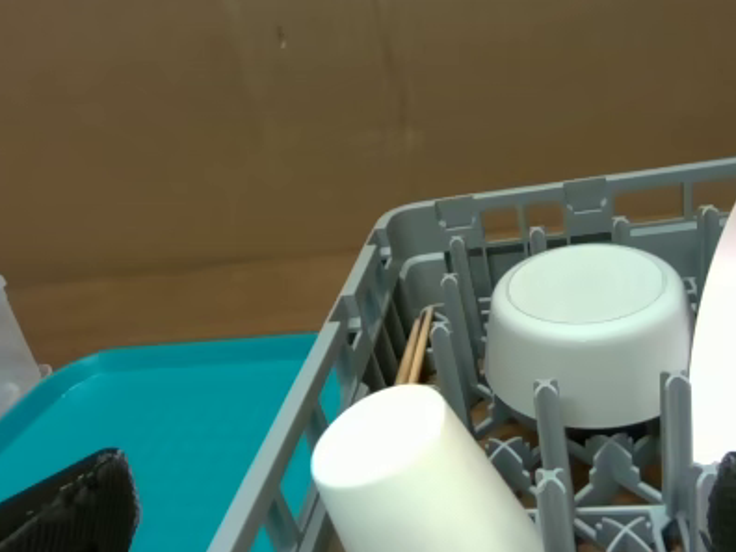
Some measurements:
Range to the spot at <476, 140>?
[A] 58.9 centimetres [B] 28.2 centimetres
[A] 58.9 centimetres
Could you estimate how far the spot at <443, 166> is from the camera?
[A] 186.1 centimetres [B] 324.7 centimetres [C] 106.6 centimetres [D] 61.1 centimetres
[D] 61.1 centimetres
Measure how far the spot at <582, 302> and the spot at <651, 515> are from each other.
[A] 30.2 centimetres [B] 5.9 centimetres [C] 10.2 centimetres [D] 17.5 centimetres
[C] 10.2 centimetres
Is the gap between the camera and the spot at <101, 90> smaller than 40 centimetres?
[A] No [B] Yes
[A] No
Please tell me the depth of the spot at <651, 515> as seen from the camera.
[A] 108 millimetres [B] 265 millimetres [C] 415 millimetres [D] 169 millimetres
[B] 265 millimetres
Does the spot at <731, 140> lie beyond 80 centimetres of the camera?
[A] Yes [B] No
[B] No
